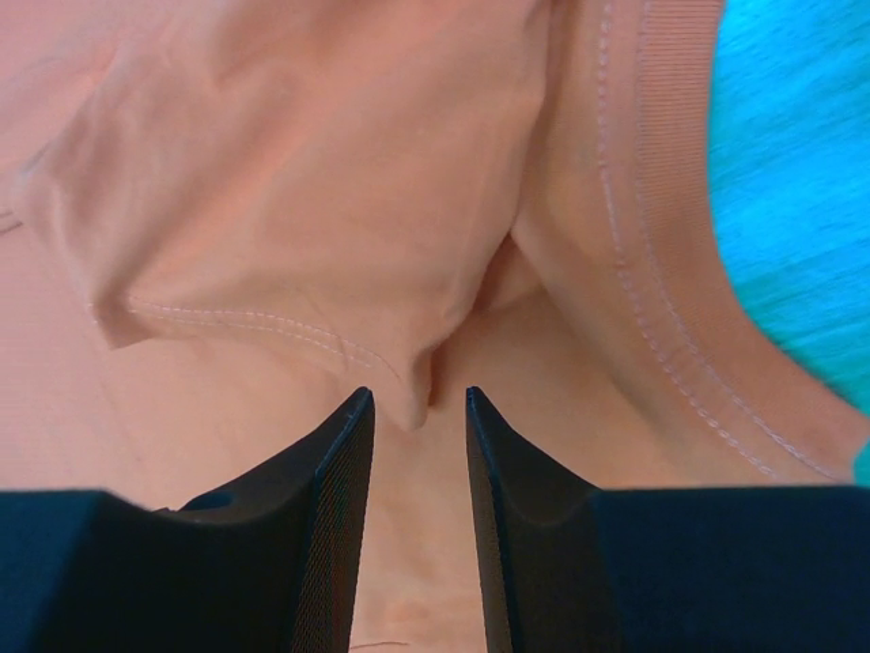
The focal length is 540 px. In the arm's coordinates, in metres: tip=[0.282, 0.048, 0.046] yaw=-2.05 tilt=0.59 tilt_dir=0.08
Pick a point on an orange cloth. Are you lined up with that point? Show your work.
Orange cloth: pixel (301, 203)
Where the gripper would land: (453, 353)
Gap right in the picture ≈ -0.043 m
Gap up in the picture ≈ 0.050 m
Picture right, in the arm's axes = (cos(yaw), sin(yaw)) = (cos(-2.05), sin(-2.05)) = (-0.461, -0.887)
Picture up, in the arm's axes = (-sin(yaw), cos(yaw)) = (0.887, -0.461)
Move = gap right × picture right + gap up × picture up = -0.043 × (-0.461, -0.887) + 0.050 × (0.887, -0.461) = (0.064, 0.015) m
New position = tip + move = (0.282, 0.048) + (0.064, 0.015) = (0.346, 0.063) m
Distance to move = √(0.064² + 0.015²) = 0.066 m
Lined up (within 0.02 m)? 0.066 ≥ 0.02, so no
